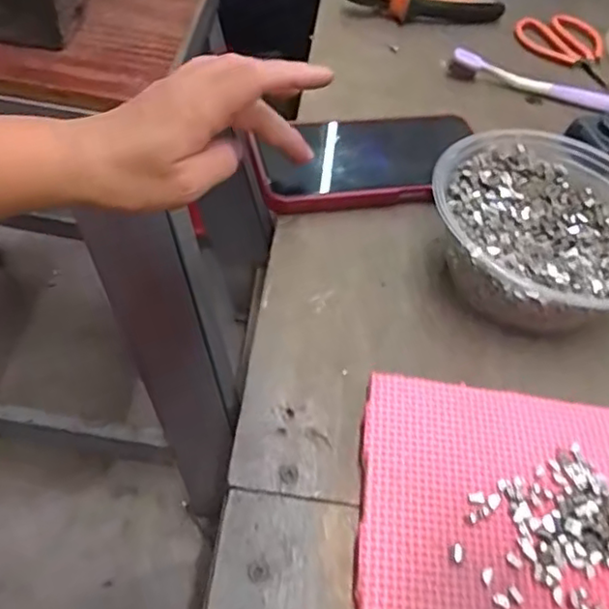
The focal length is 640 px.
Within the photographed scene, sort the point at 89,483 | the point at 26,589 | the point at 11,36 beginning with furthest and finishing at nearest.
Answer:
1. the point at 89,483
2. the point at 26,589
3. the point at 11,36

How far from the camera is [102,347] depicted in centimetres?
116.4

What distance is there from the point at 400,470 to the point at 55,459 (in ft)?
2.857

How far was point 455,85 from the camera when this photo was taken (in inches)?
20.96

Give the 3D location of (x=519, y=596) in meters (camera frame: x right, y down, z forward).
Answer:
(0.088, 0.120, 0.262)

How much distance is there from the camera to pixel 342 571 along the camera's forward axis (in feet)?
0.912

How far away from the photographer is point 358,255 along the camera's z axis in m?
0.396

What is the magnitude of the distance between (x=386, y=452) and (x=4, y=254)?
3.659 feet

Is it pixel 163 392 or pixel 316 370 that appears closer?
pixel 316 370

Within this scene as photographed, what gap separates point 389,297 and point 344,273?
31 millimetres

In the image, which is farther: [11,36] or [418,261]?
[11,36]

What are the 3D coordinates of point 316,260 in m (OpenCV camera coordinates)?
(0.007, -0.027, 0.389)

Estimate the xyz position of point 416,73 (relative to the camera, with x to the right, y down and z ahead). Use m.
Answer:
(0.094, -0.195, 0.535)

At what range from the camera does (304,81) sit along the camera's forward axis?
1.131 feet

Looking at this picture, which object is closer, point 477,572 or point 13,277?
point 477,572

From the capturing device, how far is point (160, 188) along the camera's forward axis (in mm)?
344

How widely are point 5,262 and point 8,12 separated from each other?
78.6 cm

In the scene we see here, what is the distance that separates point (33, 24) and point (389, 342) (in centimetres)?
41.6

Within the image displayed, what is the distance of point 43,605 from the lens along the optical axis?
89.1cm

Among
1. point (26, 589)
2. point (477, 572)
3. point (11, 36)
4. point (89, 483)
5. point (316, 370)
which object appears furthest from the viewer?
point (89, 483)

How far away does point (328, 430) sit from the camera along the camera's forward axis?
1.046 feet

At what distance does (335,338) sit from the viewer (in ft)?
1.167

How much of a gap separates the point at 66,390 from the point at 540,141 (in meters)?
1.000
